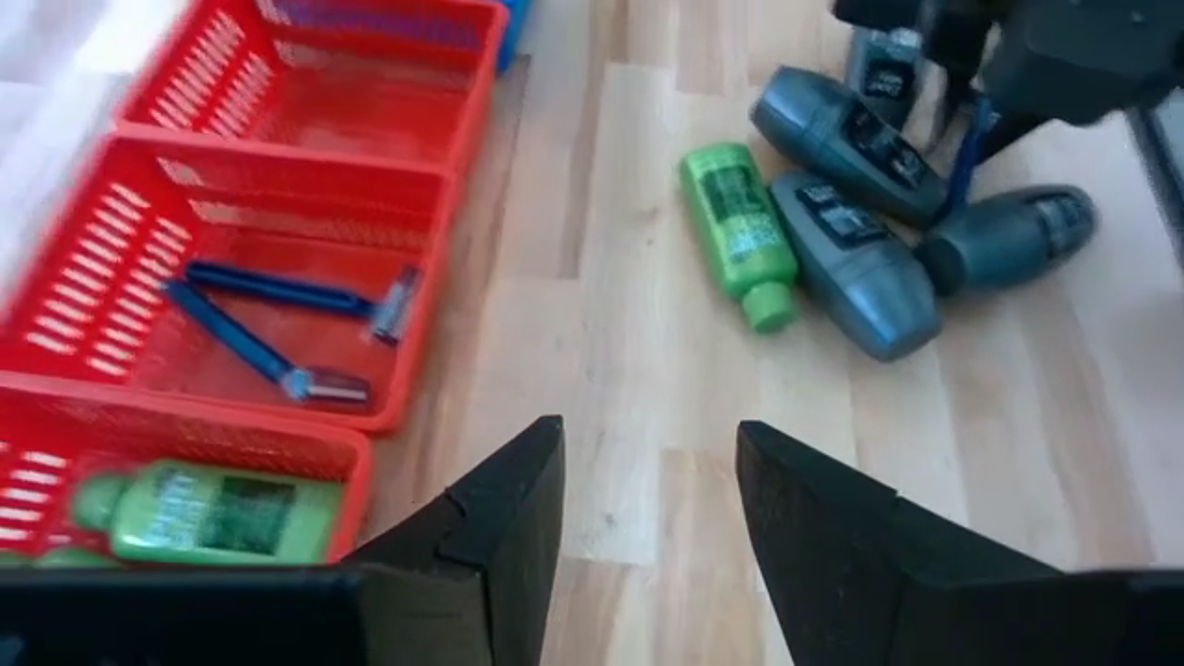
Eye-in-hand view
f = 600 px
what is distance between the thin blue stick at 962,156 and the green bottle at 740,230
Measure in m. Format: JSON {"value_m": 0.131}
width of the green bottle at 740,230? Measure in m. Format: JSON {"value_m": 0.037}
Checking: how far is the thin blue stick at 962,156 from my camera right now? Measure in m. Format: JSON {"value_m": 0.306}
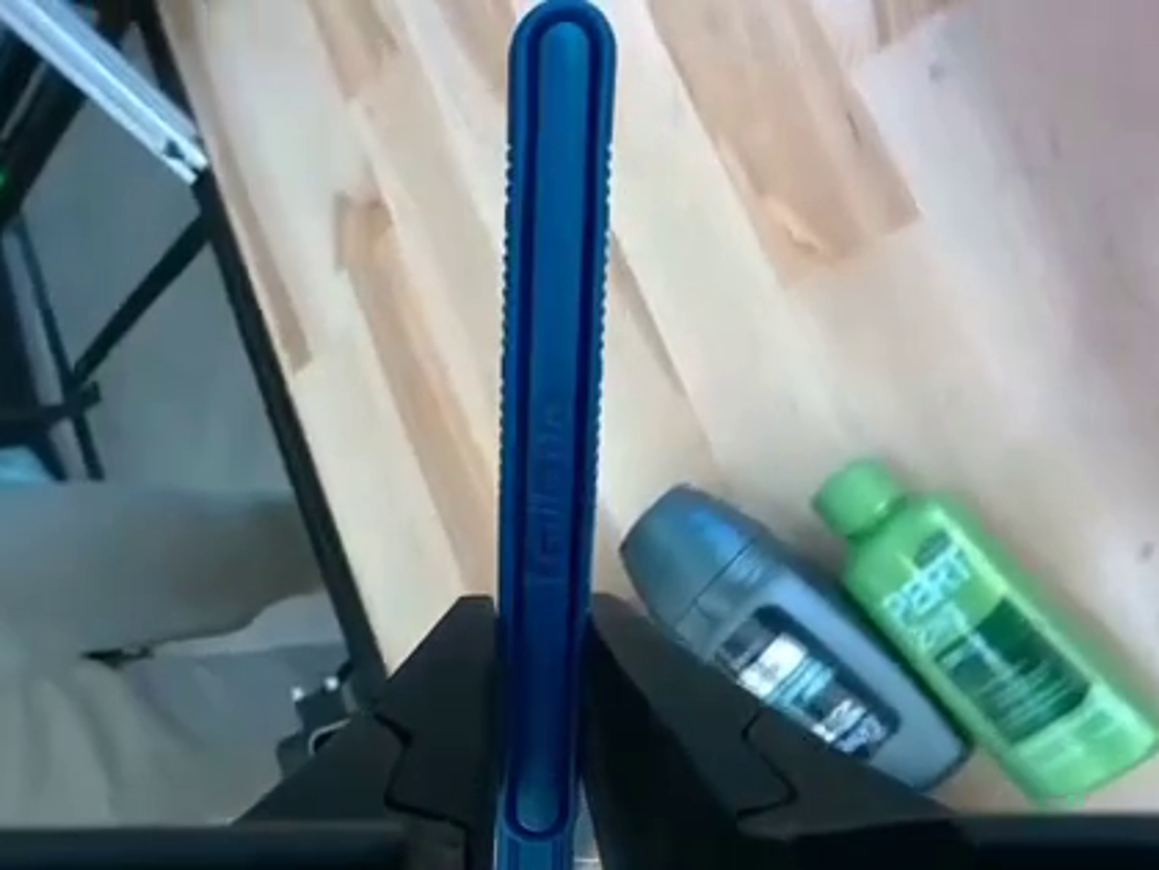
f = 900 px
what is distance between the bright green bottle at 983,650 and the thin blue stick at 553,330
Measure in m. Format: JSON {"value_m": 0.199}
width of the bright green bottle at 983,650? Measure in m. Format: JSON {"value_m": 0.035}
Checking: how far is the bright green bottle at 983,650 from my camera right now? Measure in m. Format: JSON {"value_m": 0.226}
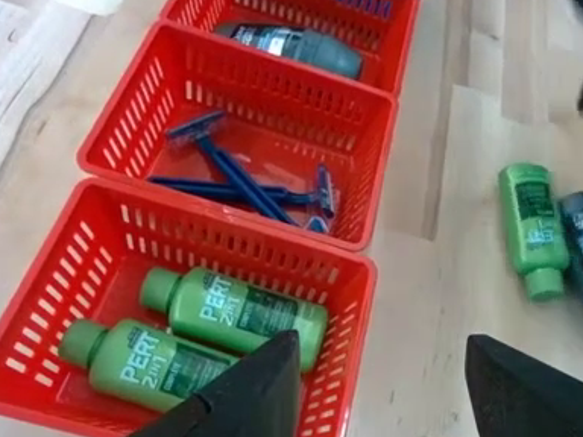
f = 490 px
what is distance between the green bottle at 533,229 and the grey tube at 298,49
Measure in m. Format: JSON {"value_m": 0.196}
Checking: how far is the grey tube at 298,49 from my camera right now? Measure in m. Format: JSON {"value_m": 0.316}
